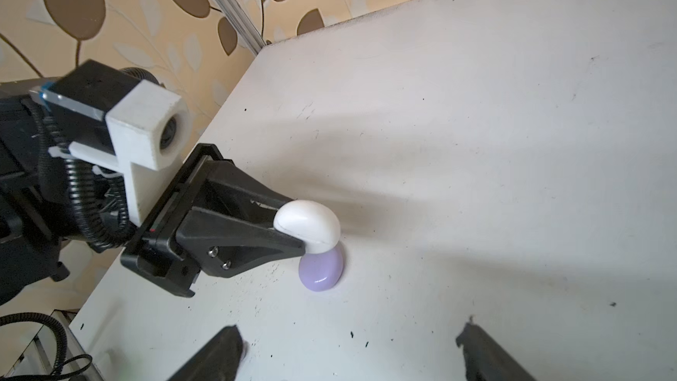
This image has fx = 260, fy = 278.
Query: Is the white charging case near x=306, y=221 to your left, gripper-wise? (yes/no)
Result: yes
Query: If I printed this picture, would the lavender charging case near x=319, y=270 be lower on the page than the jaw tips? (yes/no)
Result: no
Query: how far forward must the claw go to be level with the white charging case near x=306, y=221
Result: ~91 millimeters
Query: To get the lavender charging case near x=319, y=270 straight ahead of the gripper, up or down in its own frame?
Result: down
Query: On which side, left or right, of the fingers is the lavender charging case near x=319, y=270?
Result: left
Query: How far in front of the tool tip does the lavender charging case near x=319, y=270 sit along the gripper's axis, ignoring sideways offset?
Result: ~138 millimeters
